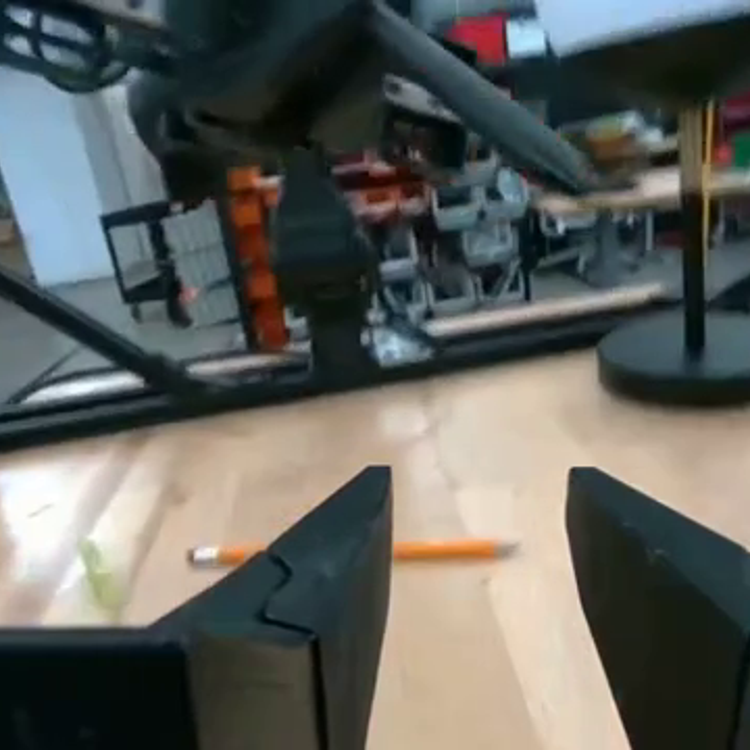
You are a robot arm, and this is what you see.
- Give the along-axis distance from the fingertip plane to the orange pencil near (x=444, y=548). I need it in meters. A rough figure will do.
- 0.21 meters along the approach axis.
